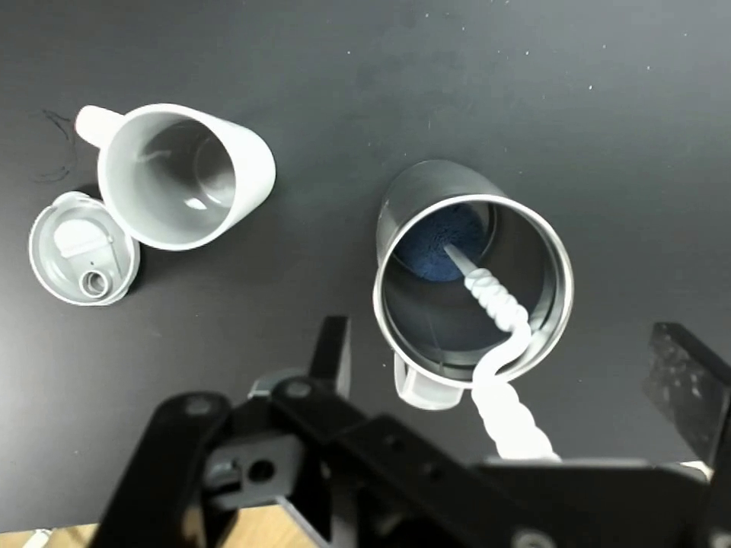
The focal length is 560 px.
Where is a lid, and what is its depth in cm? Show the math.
Location: (84, 253)
Edge pixels: (42, 210), (120, 298)
Size in pixels = √((120 - 42)² + (298 - 210)²) = 118 px
Actual size ≈ 9.3 cm
Distance from the camera = focal length × actual size / size in pixels = 560 × 9.3 / 118 = 44.1 cm
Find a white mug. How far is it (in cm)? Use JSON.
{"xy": [185, 168], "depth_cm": 43.1}
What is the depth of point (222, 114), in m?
0.439
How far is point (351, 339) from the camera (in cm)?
48.7
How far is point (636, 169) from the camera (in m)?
0.449
